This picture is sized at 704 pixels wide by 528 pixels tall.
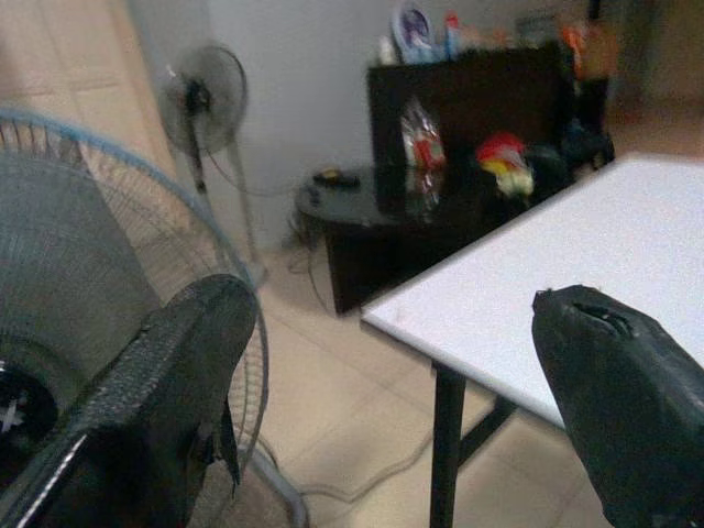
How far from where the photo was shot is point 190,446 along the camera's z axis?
0.227 feet

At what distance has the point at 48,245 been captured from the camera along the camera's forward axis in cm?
32.1

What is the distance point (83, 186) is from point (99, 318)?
99 millimetres

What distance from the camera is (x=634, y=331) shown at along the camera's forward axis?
0.237 ft

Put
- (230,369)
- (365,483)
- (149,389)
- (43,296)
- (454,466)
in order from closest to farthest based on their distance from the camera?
(149,389) < (230,369) < (43,296) < (454,466) < (365,483)

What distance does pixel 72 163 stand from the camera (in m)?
0.322

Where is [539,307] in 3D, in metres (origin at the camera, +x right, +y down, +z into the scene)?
(0.038, 0.009, 0.094)

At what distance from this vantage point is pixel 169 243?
1.212 ft

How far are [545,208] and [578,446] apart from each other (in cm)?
64.8

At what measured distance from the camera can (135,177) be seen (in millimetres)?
348

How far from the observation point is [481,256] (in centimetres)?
55.1

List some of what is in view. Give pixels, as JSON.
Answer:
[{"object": "dark cabinet", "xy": [484, 122]}]

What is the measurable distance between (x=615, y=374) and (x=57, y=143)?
36.5 centimetres

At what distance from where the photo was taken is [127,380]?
0.205 feet

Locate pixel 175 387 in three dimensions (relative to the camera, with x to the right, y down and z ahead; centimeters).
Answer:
(-2.6, 1.8, 6.4)

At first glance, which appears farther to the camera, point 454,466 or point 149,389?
point 454,466

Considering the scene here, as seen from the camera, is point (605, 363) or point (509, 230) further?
point (509, 230)

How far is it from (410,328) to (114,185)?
0.288 metres
